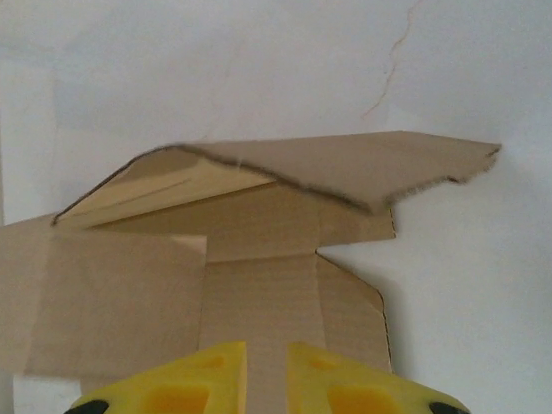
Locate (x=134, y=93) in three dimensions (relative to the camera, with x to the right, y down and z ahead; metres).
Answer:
(-0.133, -0.106, 0.366)

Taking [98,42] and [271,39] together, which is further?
[98,42]

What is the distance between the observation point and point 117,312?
0.382 feet

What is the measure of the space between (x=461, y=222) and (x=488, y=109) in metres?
0.05

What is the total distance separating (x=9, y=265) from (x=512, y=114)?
21.7 centimetres

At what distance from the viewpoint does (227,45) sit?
11.45 inches

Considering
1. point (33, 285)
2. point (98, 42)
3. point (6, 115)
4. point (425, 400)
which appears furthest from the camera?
point (6, 115)

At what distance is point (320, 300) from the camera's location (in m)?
0.24

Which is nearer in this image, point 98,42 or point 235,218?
point 235,218

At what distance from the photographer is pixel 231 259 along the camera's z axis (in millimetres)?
290

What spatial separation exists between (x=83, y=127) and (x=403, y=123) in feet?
1.17

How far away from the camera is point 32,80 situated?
1.685ft

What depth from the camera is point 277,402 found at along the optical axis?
265 millimetres

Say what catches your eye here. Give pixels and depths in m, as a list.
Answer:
- paper box (123, 299): 0.117 m
- worktop (243, 59): 0.281 m

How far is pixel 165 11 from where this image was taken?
33.6cm

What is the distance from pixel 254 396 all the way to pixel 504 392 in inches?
6.39

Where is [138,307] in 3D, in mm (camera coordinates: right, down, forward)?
(-42, 31, 117)

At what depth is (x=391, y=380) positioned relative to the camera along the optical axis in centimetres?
7.1
